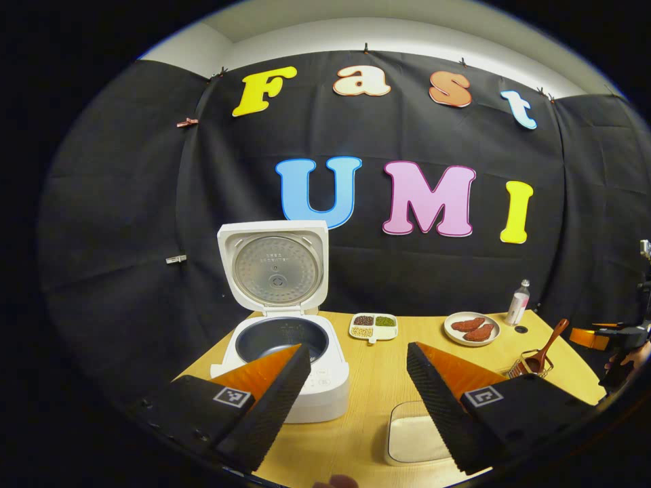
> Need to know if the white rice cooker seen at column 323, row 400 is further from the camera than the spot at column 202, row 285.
no
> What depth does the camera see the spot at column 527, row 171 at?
Depth: 56.8 centimeters.
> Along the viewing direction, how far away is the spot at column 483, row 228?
Roughly 67.1 centimeters from the viewpoint.
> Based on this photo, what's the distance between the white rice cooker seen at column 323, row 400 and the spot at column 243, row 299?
Just about 33.0 centimeters.
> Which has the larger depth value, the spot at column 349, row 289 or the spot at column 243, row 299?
Farther: the spot at column 349, row 289
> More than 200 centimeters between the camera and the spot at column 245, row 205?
no
